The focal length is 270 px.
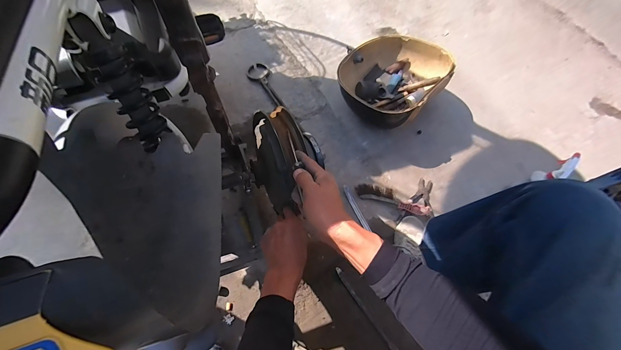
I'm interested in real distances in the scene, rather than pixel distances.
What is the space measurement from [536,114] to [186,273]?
1361mm

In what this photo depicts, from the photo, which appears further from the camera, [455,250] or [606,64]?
[606,64]

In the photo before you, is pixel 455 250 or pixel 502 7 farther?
pixel 502 7

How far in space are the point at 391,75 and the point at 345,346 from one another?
938mm

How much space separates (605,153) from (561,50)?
1.850ft

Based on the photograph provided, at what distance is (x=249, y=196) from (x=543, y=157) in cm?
108.3

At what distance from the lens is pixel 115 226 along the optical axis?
0.916 feet

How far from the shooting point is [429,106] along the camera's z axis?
3.356 ft

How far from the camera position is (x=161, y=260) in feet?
0.895

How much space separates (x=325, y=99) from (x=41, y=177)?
87.5 cm

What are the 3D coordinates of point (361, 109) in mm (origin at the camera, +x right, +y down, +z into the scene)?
(180, -230, 947)

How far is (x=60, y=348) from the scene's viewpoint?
0.133 metres

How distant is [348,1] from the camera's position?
128.7cm

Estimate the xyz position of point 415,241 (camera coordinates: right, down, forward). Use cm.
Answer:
(30.5, 19.5, 77.9)

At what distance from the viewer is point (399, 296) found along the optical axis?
0.338 metres

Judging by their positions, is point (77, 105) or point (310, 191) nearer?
point (310, 191)

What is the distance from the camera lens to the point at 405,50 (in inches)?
40.57

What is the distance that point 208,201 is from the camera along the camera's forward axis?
0.310m

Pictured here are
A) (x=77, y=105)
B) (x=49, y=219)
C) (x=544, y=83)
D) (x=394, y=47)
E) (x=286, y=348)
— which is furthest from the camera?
(x=544, y=83)

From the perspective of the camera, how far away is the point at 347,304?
744 mm

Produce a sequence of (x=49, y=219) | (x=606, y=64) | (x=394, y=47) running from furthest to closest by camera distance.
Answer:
(x=606, y=64)
(x=394, y=47)
(x=49, y=219)

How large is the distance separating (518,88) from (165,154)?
54.95 inches

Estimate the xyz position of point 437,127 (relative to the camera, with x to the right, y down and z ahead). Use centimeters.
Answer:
(48.3, -18.1, 101.2)
